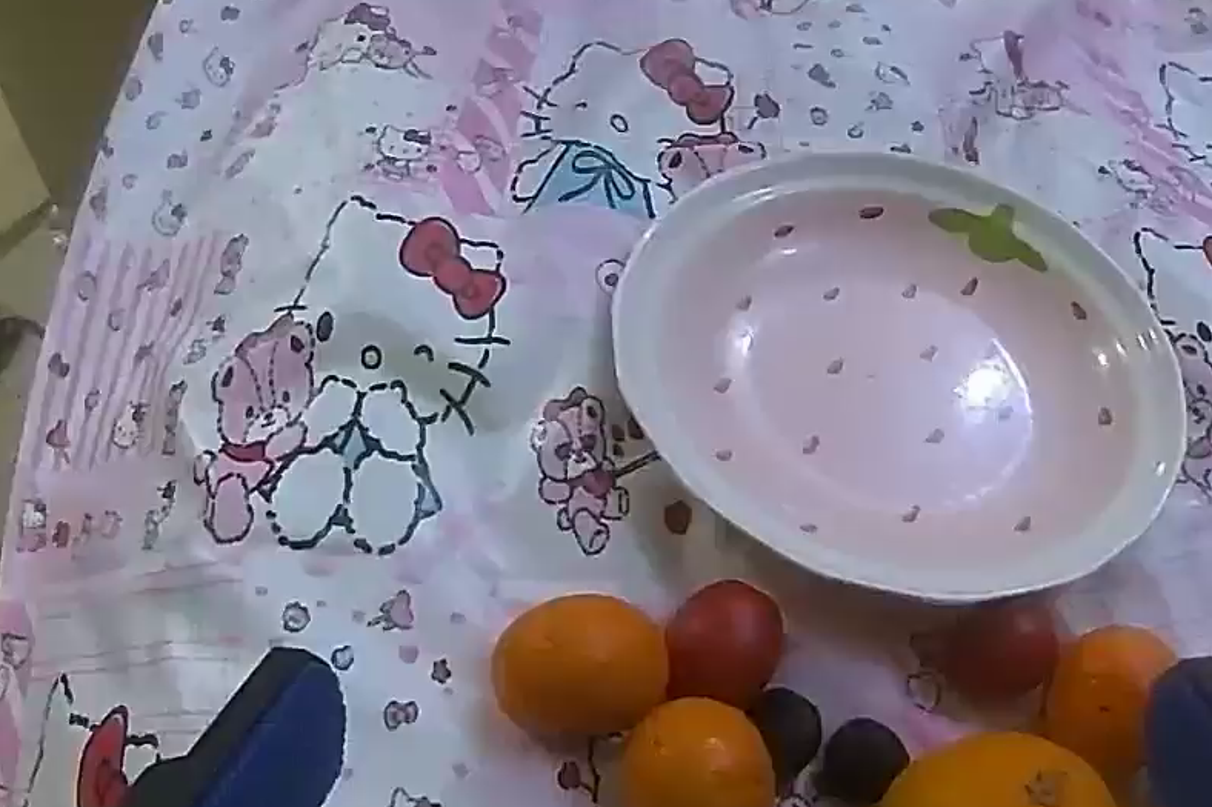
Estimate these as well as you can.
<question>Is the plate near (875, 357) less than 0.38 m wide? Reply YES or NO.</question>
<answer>YES.</answer>
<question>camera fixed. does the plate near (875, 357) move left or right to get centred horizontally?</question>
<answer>Left.</answer>
